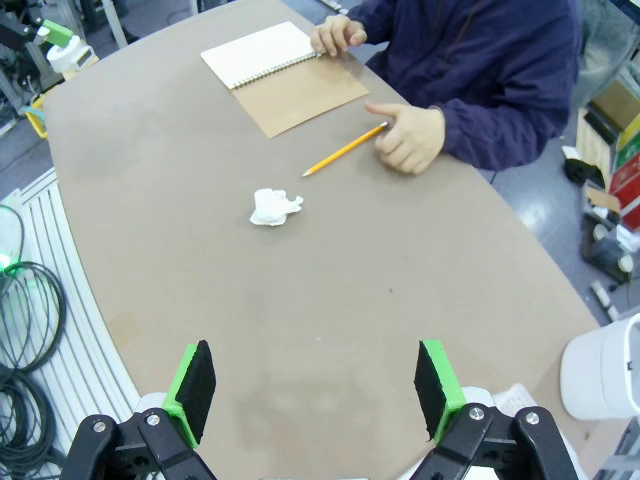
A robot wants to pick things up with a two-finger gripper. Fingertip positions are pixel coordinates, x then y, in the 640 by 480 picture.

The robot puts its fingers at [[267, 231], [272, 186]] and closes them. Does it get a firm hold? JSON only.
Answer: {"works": true}

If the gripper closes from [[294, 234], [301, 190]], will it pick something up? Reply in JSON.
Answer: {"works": false, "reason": "slips"}

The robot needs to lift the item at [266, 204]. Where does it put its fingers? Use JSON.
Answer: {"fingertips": [[269, 230], [282, 186]]}

